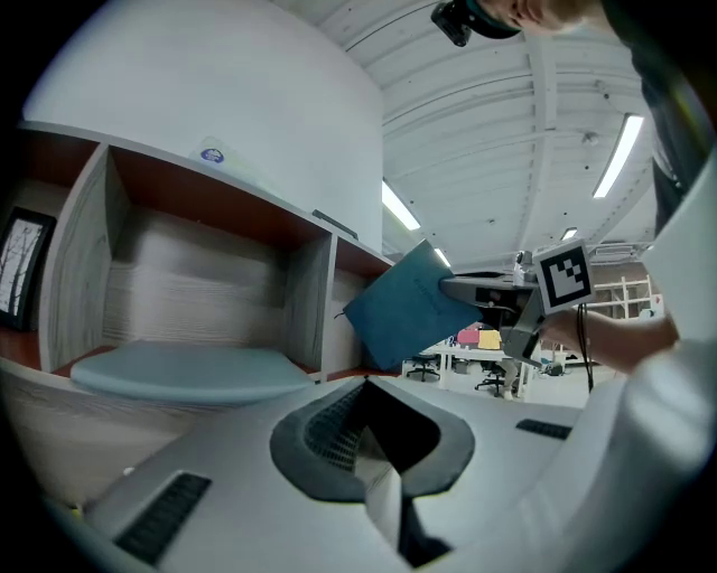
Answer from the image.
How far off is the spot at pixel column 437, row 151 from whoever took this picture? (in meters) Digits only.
1.44

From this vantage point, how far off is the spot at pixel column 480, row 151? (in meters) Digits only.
1.30

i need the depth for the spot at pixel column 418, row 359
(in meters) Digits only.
3.20

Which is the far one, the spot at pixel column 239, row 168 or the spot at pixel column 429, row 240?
spot at pixel column 429, row 240

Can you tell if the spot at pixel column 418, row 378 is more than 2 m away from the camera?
yes

